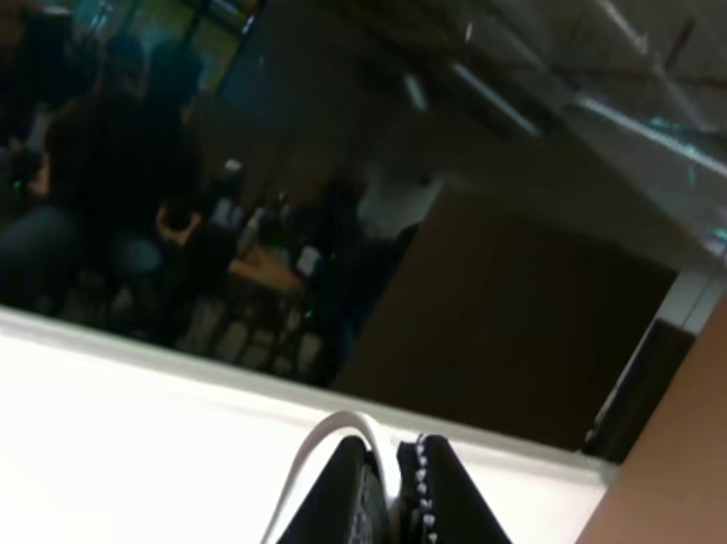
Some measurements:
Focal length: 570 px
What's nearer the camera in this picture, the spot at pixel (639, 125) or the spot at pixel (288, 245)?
the spot at pixel (288, 245)

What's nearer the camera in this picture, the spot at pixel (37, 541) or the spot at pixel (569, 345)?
the spot at pixel (37, 541)

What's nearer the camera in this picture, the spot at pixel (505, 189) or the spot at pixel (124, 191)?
the spot at pixel (124, 191)

